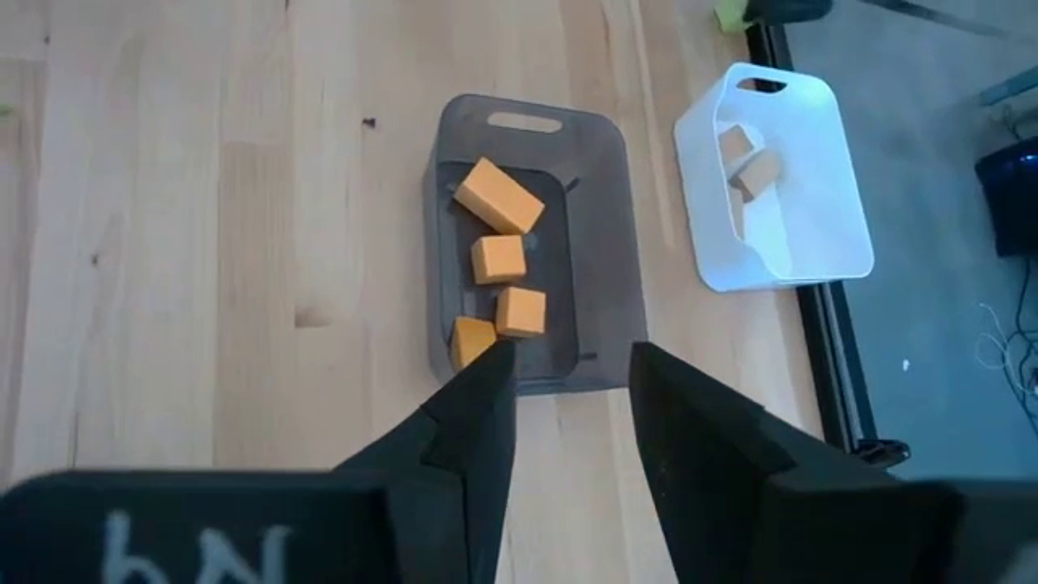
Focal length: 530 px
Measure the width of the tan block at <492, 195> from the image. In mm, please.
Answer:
Approximately 36 mm
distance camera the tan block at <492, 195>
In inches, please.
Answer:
Approximately 15.1 in
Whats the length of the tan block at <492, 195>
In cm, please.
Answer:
Approximately 5.9 cm
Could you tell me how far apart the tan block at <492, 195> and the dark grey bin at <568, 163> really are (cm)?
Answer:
Approximately 8.2 cm
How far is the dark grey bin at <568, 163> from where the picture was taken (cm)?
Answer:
Approximately 42.9 cm
